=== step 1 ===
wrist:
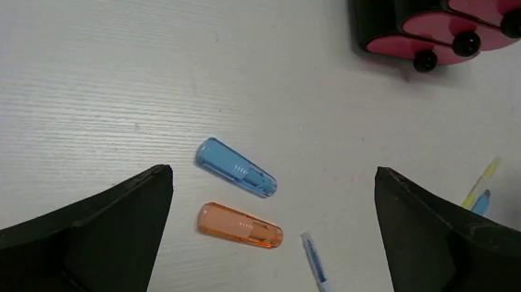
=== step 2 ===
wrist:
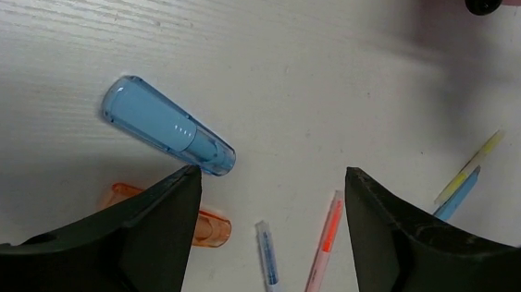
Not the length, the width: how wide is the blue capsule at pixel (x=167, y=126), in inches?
1.1 inches
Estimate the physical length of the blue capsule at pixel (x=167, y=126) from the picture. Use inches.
3.4 inches
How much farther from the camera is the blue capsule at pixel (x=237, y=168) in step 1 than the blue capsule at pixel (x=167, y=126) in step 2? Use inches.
5.7 inches
